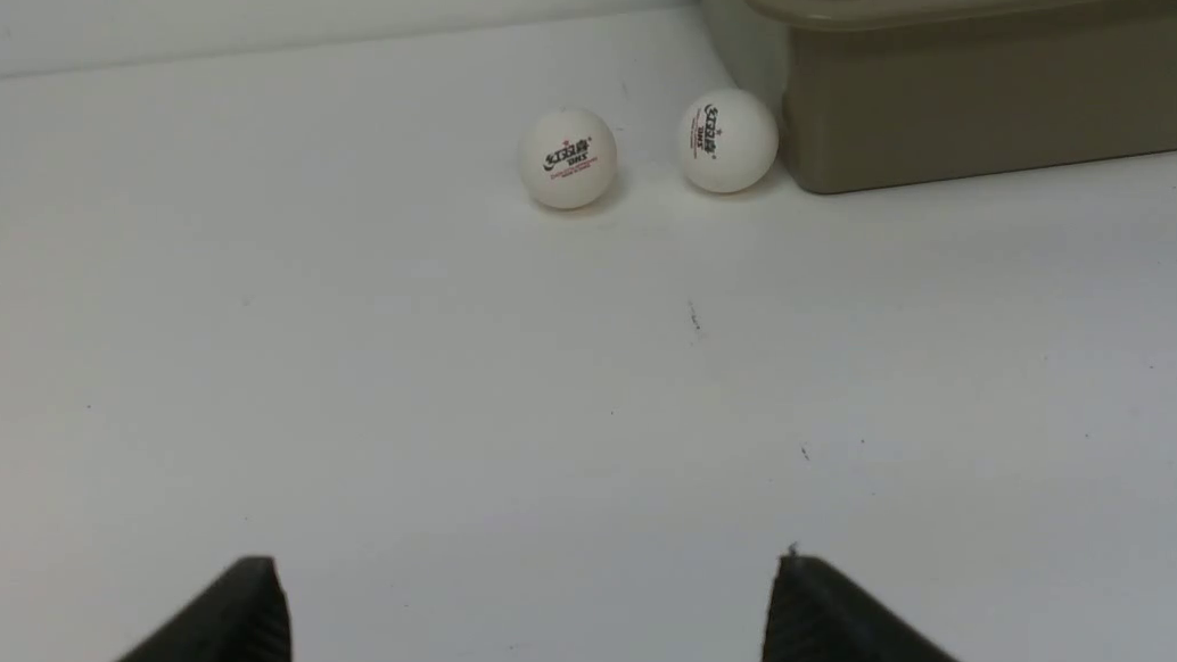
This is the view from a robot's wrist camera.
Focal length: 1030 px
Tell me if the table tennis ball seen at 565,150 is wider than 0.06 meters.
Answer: No.
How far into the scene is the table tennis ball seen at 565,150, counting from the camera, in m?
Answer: 0.412
